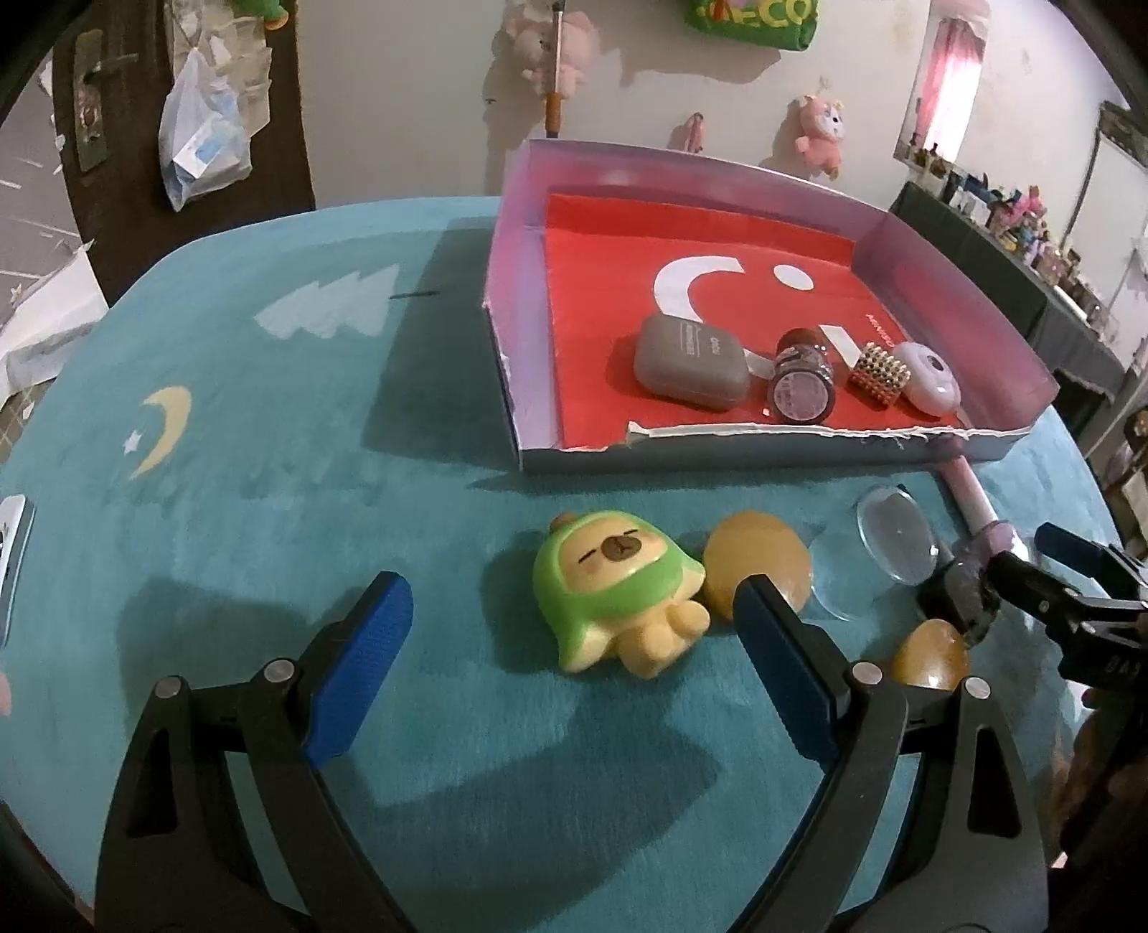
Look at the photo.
The red-floored box at 608,237 needs to end up where the pink box at 536,173 is; how far left/right, up/down and forward/back should it go by the camera's axes?
A. 49 mm right, 40 mm down and 25 mm back
B. 49 mm left, 40 mm up and 25 mm back
C. 49 mm right, 40 mm up and 25 mm back
D. 49 mm left, 40 mm down and 25 mm back
Answer:
B
Is the green toy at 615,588 too wide for a parallel gripper with a 100 mm stroke?
A. Yes
B. No
Answer:
B
camera frame: the location of the green toy at 615,588 relative to the pink box at 536,173, as left/right, up/down, forward/back distances?
A. 33 mm right, 221 mm up and 152 mm back
B. 33 mm right, 221 mm down and 152 mm back
C. 33 mm left, 221 mm up and 152 mm back
D. 33 mm left, 221 mm down and 152 mm back
Answer:
B
